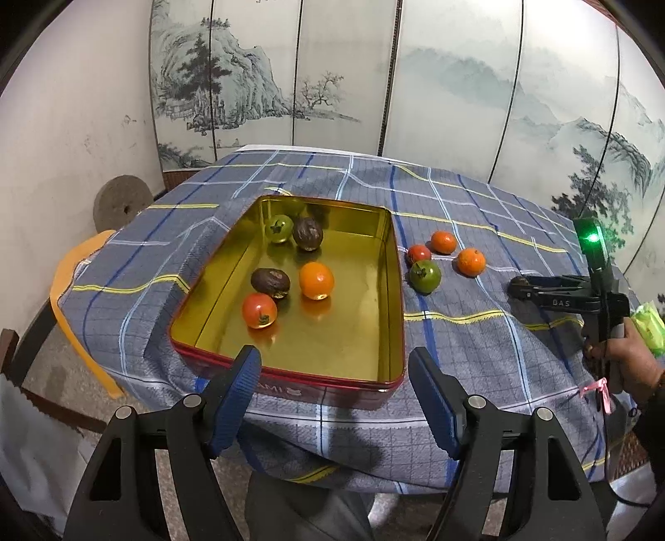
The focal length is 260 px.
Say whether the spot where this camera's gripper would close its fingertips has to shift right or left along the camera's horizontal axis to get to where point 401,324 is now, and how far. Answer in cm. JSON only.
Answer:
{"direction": "right", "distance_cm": 5.1}

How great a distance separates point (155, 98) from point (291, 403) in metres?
1.837

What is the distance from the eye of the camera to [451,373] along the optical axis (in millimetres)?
207

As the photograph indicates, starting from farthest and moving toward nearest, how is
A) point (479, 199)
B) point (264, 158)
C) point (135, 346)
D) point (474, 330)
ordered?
1. point (264, 158)
2. point (479, 199)
3. point (474, 330)
4. point (135, 346)

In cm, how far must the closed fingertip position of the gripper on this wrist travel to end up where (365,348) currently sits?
10.2

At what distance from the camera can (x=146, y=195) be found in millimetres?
1247

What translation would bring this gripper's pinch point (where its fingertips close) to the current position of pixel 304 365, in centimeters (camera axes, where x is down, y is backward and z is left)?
(3.6, -7.7, 2.5)

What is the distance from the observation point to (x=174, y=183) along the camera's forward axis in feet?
4.755

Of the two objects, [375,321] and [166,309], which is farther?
[375,321]

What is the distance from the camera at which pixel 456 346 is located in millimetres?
227

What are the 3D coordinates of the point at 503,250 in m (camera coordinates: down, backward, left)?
(-0.054, -0.366, -0.292)

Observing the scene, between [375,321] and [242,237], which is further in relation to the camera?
[242,237]

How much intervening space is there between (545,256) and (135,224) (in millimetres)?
778

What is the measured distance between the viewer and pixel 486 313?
0.248m

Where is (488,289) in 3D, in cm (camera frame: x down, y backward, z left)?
(1.1, -29.4, -20.5)

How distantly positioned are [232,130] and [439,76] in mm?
1072

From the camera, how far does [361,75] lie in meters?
0.777

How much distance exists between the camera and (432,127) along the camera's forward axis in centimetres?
81.6

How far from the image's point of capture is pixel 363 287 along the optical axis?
280 mm

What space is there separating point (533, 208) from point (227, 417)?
861 mm

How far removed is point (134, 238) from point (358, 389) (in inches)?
15.86

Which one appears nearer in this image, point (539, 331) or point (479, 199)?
point (539, 331)

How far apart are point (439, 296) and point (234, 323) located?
0.725 ft

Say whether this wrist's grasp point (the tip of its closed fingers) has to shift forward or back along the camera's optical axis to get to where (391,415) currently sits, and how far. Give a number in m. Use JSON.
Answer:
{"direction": "forward", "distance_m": 0.048}

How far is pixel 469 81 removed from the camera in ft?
2.092

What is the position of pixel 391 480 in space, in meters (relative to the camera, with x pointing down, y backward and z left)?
(0.162, -0.158, -0.048)

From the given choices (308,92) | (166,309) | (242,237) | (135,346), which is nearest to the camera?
(135,346)
